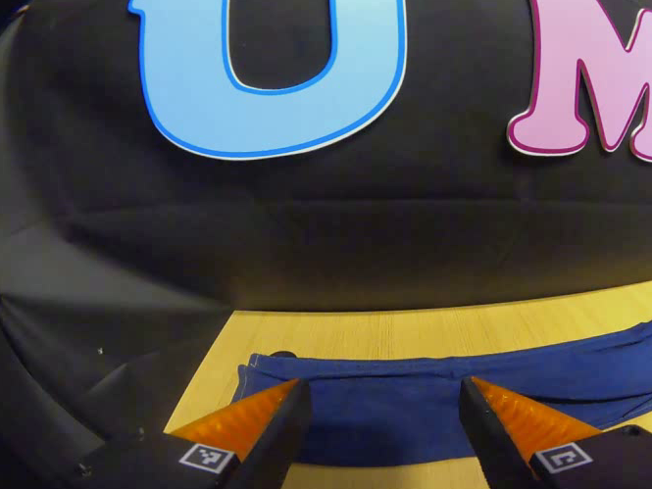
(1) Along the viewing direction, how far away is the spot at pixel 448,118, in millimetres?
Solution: around 280 mm
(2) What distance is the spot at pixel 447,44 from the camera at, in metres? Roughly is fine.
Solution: around 0.23 m
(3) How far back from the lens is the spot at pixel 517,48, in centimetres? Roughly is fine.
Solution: around 21 cm
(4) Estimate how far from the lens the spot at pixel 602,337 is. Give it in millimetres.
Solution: around 366 mm
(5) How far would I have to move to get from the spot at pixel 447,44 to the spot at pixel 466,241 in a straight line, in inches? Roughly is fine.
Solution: around 11 in
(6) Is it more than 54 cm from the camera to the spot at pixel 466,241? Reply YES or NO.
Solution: NO
